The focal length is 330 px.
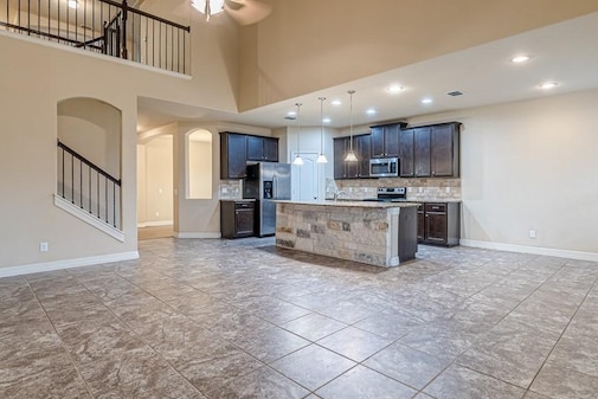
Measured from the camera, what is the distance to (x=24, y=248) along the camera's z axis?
4.95 m

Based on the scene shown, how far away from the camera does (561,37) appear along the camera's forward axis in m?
3.26

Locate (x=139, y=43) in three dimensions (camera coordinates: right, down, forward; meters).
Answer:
(-3.39, -3.36, 7.18)

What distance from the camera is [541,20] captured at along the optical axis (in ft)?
9.98

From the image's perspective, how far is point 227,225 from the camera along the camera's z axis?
8.20m

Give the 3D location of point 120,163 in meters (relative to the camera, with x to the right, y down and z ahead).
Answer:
(-3.04, -0.62, 5.85)

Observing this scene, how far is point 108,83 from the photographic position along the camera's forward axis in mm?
5589

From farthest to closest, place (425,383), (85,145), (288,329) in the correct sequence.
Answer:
(85,145)
(288,329)
(425,383)

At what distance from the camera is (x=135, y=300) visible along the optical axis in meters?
3.74

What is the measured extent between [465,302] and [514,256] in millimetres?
2995

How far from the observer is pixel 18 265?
491 centimetres

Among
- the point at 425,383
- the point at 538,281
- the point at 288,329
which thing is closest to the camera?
the point at 425,383

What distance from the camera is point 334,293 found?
149 inches

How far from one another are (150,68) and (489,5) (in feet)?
17.7

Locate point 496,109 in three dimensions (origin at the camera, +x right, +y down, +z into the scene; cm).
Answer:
(389, -177, 615)

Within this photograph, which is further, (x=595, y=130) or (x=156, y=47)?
(x=156, y=47)

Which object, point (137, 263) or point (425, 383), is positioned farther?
point (137, 263)

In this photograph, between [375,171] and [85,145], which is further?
[375,171]

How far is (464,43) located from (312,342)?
3.56 meters

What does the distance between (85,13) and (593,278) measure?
10107 mm

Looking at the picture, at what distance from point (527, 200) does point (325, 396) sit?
226 inches

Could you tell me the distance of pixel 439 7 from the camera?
12.4 feet

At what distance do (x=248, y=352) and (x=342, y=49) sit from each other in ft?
14.3
